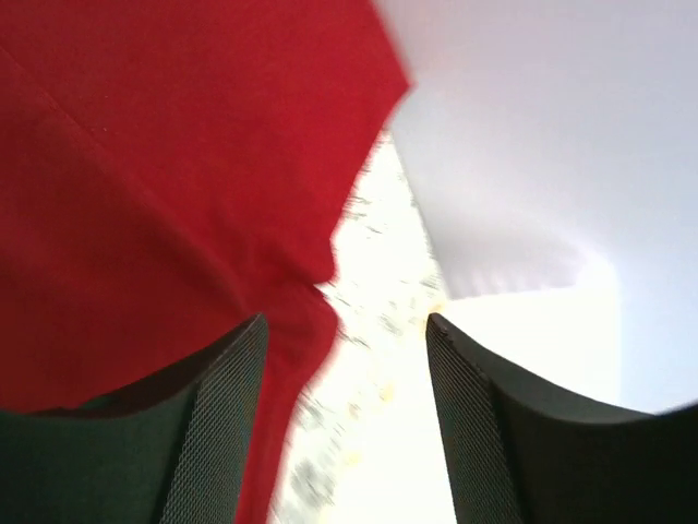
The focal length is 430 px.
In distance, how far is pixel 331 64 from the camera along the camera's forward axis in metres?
0.199

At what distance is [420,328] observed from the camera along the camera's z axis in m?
0.324

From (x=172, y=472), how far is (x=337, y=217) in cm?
17.3

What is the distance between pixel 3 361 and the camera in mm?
126

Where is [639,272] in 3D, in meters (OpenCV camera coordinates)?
(0.171, 0.003, 0.249)

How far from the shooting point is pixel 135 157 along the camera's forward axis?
143 millimetres

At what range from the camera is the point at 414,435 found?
0.343 m

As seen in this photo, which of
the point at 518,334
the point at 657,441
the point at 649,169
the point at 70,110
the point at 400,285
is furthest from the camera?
the point at 518,334

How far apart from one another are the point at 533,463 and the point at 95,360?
0.460ft

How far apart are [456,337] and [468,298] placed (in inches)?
9.47

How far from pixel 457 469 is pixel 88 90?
0.150 metres

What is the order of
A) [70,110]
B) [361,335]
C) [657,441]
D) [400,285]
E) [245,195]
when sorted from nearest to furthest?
1. [657,441]
2. [70,110]
3. [245,195]
4. [361,335]
5. [400,285]

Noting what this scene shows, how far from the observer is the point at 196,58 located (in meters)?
0.152

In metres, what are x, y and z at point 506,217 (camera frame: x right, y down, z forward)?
(0.100, -0.031, 0.272)

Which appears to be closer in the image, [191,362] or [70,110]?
[191,362]

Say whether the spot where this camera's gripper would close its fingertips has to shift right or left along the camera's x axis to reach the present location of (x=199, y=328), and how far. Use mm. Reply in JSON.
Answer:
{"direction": "left", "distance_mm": 59}

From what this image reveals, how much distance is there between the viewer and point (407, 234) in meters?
0.291

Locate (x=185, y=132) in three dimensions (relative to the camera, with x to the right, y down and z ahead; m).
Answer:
(-0.059, -0.049, 0.155)

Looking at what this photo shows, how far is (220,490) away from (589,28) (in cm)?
20.8

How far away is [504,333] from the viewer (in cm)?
36.0

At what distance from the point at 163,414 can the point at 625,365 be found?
0.352 m

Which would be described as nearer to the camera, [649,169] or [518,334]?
[649,169]

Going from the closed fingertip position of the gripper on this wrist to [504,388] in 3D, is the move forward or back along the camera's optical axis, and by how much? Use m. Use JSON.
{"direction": "back", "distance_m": 0.066}

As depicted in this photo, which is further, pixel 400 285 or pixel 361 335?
pixel 400 285

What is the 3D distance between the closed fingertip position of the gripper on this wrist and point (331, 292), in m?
0.091

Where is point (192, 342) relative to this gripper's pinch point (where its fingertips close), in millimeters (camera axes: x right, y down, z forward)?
(-62, 11, 22)

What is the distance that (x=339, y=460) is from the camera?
26.9cm
